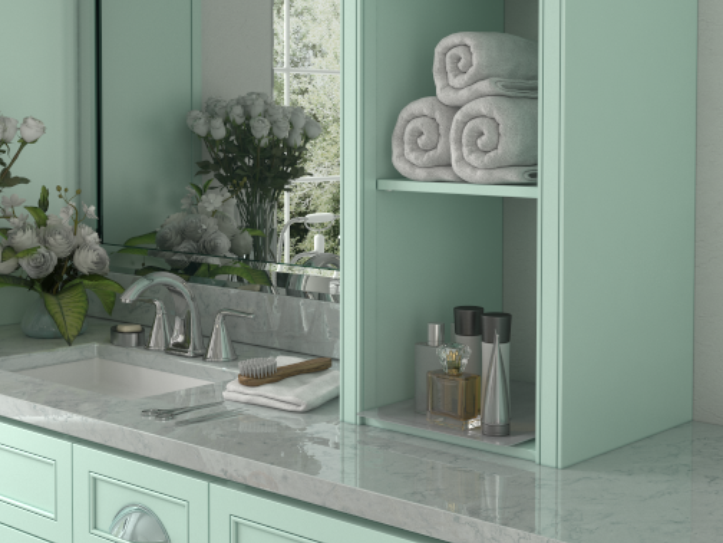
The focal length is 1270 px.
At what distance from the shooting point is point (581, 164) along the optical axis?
2.06m

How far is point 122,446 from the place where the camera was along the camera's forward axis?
2399mm

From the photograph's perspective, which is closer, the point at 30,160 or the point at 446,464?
the point at 446,464

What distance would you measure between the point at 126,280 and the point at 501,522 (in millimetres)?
1940

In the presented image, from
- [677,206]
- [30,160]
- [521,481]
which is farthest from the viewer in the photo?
[30,160]

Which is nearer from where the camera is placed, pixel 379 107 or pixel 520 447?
pixel 520 447

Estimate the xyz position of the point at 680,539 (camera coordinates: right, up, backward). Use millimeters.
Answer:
(433, -362, -1737)

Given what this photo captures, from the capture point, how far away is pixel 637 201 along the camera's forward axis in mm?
2194

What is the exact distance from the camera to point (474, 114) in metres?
2.19

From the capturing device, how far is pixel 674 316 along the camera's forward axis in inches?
91.4

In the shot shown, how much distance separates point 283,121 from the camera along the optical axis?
3082 millimetres

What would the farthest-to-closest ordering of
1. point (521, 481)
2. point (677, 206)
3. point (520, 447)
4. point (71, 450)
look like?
point (71, 450), point (677, 206), point (520, 447), point (521, 481)

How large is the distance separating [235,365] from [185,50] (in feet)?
2.89

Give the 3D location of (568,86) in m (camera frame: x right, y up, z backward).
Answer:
(0.33, 0.30, -2.01)

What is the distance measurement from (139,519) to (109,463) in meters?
0.14

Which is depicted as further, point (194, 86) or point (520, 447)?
point (194, 86)

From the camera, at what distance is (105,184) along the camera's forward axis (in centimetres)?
359

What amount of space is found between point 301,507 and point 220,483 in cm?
20

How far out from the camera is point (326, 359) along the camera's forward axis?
272cm

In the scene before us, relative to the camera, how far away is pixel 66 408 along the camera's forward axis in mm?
2538

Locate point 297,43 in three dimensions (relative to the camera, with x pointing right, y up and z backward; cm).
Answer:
(-15, 54, -303)

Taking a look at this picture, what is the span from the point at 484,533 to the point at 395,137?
2.59ft

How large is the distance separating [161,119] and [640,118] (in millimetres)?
1595
